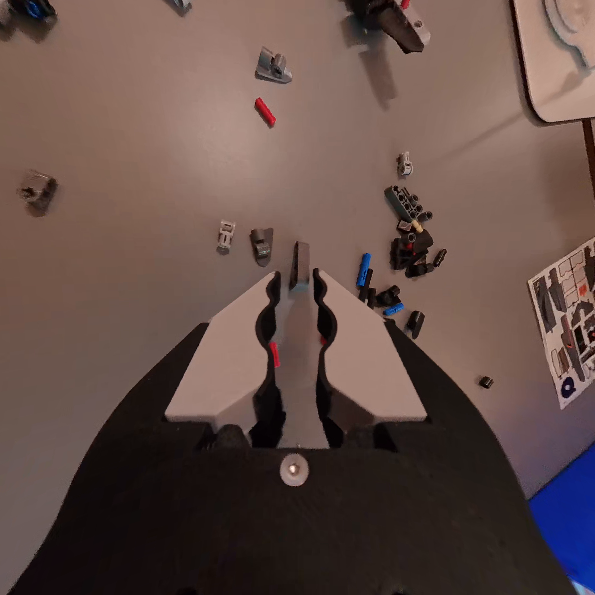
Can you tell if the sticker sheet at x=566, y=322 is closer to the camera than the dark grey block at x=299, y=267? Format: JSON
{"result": false}
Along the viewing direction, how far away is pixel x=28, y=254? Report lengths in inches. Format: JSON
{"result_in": 4.6}
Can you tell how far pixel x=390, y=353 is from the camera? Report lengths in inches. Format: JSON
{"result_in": 3.2}
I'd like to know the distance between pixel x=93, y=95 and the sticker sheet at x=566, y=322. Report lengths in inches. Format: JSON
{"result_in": 17.4}
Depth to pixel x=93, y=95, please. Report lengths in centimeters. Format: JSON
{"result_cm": 12.6}
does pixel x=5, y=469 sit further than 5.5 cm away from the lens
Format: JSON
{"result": true}
